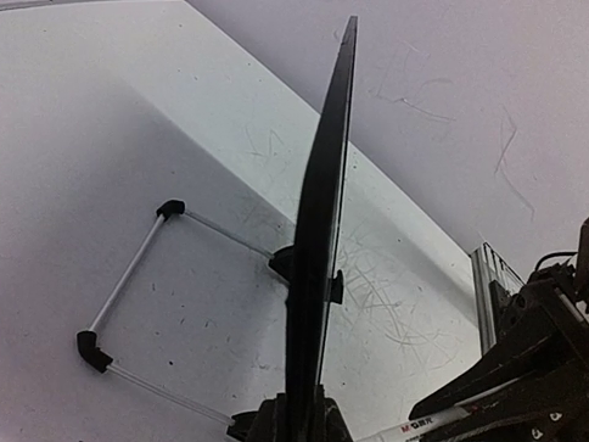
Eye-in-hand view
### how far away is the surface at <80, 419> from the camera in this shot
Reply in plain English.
From the viewpoint of this photo, the surface at <80, 419> is 187 millimeters away.

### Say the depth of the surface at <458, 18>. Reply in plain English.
Along the camera's viewing axis, the surface at <458, 18> is 564 millimeters out.

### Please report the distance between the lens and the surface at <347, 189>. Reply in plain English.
The surface at <347, 189> sits 560 millimeters from the camera.

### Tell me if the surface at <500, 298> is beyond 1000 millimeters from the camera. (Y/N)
N

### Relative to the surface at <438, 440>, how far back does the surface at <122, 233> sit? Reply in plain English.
Measured from the camera, the surface at <122, 233> sits behind the surface at <438, 440> by 128 millimeters.

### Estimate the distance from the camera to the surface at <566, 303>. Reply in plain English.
The distance from the camera to the surface at <566, 303> is 177 millimeters.

